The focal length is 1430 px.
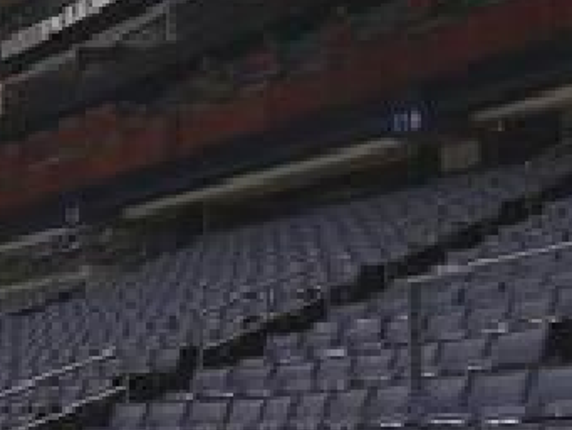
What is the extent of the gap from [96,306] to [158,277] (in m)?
0.88

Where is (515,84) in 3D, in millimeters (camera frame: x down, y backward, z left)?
(-1251, -14141, -2189)

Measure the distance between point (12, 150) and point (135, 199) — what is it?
14.5ft

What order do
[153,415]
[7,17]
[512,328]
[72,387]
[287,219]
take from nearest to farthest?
1. [512,328]
2. [153,415]
3. [72,387]
4. [287,219]
5. [7,17]

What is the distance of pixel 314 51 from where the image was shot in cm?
1766

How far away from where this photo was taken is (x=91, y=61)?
77.2 feet

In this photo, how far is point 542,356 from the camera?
657 cm

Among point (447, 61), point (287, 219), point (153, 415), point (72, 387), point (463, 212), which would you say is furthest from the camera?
point (287, 219)

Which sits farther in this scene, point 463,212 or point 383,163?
point 383,163

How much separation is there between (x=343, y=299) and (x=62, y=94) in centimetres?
1299

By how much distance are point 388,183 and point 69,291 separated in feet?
16.6

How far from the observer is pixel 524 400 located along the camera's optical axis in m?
5.88

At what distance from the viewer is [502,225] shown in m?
12.1

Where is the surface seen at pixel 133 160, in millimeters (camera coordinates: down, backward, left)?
(-755, -19746, 2105)

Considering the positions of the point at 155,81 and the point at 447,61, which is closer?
the point at 447,61

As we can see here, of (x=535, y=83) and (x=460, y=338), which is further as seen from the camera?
(x=535, y=83)

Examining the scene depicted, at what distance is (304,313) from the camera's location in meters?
10.9

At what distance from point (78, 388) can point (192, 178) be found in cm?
849

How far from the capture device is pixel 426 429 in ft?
17.3

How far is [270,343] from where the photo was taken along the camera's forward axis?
33.0 feet

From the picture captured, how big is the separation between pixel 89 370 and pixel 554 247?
5.40m

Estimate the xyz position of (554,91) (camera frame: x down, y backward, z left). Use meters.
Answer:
(-1.20, -14.36, -2.59)

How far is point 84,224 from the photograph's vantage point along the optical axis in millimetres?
21171
